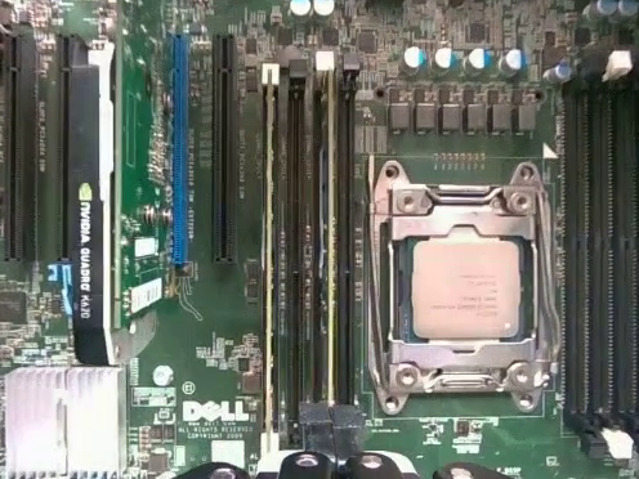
What is the position of the silver heatsink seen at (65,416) expressed in the camera frame? Axes: x right, y down, z forward. Answer in cm.
(-8.9, 7.1, 19.5)

Please state where the CPU socket is relative to the camera as three numbers (x, y, z) in cm, using axes x right, y down, z forward.
(6.6, 3.6, 20.3)

